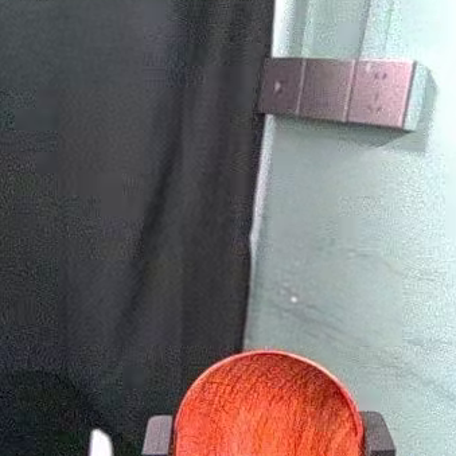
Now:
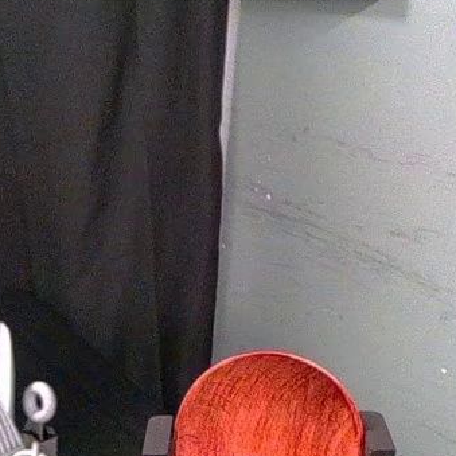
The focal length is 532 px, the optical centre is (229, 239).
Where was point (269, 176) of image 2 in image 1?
[295, 280]
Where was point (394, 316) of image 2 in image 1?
[412, 421]
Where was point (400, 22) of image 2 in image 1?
[419, 156]
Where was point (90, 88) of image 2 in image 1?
[138, 194]
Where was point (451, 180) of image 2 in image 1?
out of view
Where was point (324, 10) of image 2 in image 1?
[351, 139]
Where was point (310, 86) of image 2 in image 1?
[336, 203]
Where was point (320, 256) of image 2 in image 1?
[341, 358]
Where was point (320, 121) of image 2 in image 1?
[345, 235]
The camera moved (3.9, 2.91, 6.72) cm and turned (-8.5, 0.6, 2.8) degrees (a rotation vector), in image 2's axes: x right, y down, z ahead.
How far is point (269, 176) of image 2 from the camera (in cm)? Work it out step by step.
Match in image 1: (295, 280)
Lens distortion: small
Corrected for the turn = (295, 280) rotated by (8.5, -0.6, -2.8) degrees = (289, 198)
Disparity in y = 198 - 176 = 22 px
Pixels from centre = 198 - 239 = -41 px
Depth = (focal length * move down - pixels from centre * move ahead) / disparity = (532 * 2.91 - (-41) * 6.72) / 22 = (1548.12 - (-275.52)) / 22 = 1823.64 / 22 = 82.9 cm
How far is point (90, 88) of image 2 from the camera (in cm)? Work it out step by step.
Match in image 1: (138, 194)
Lens distortion: small
Corrected for the turn = (138, 194) rotated by (8.5, -0.6, -2.8) degrees = (126, 118)
Disparity in x = 126 - 90 = 36 px
Pixels from centre = 126 - 229 = -103 px
Depth = (focal length * move right - pixels from centre * move ahead) / disparity = (532 * 3.9 - (-103) * 6.72) / 36 = (2074.8 - (-692.16)) / 36 = 2766.96 / 36 = 76.9 cm
